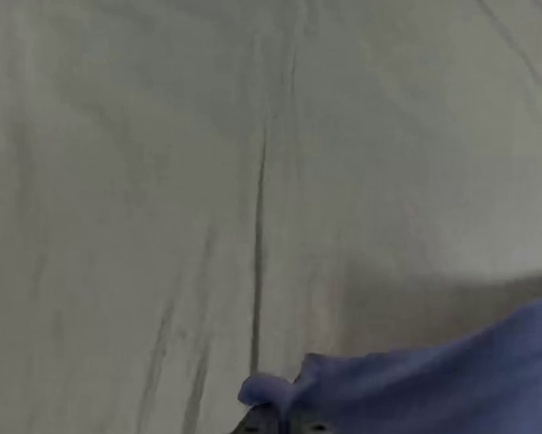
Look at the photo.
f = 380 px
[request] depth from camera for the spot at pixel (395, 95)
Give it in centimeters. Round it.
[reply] 31 cm.
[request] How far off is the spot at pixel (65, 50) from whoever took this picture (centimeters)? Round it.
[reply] 29 cm or so.
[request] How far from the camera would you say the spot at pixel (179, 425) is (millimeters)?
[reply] Estimated at 159 mm.
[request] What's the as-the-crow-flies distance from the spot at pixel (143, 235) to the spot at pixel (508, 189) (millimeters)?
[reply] Somewhere around 274 mm.
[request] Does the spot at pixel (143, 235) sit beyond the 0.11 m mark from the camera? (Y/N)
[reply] Y
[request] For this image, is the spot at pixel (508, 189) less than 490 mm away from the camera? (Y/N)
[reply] Y
